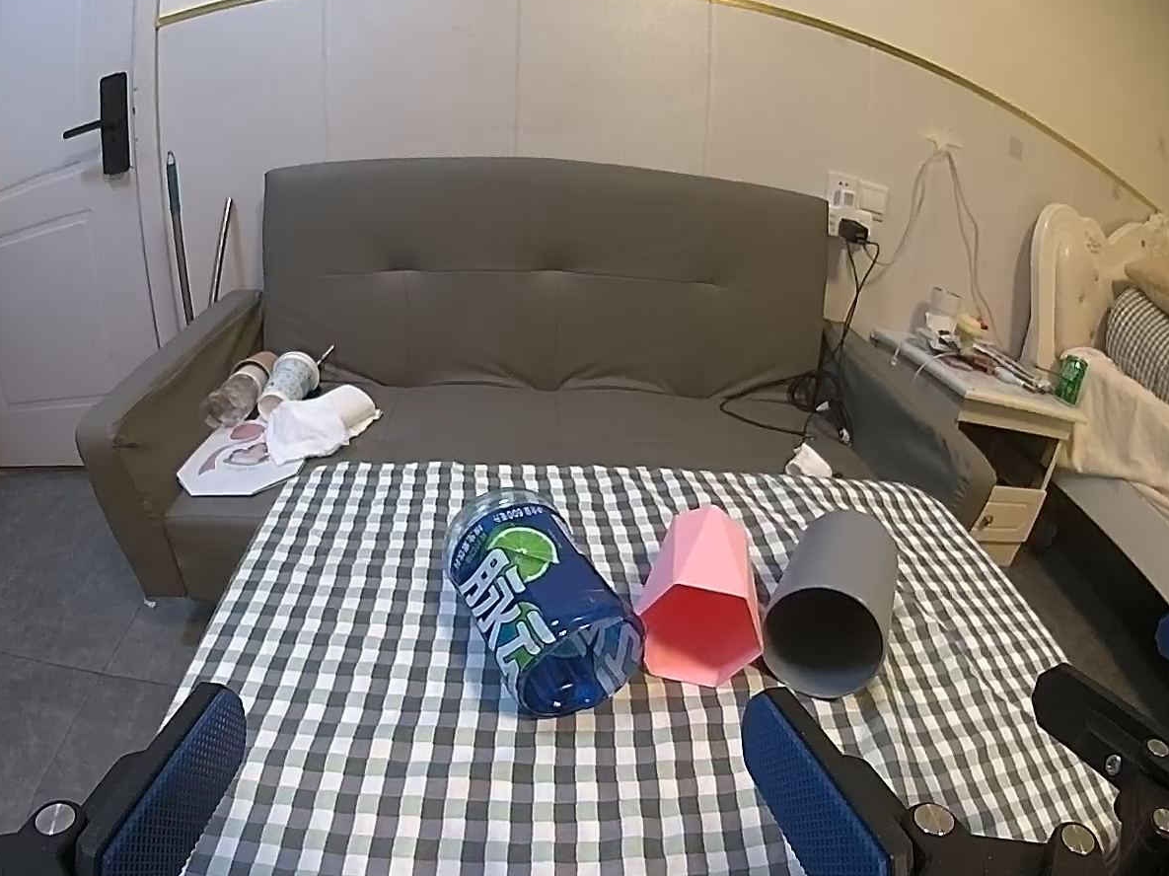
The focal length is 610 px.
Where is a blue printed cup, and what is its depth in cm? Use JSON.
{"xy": [538, 598], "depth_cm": 26.0}
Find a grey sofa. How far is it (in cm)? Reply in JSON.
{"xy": [546, 307], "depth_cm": 110.5}
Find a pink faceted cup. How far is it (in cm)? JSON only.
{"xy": [703, 598], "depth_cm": 27.4}
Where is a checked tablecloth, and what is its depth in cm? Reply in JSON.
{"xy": [476, 830], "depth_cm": 22.8}
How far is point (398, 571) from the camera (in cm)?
37.0
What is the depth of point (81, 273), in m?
1.172
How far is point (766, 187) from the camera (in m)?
1.011
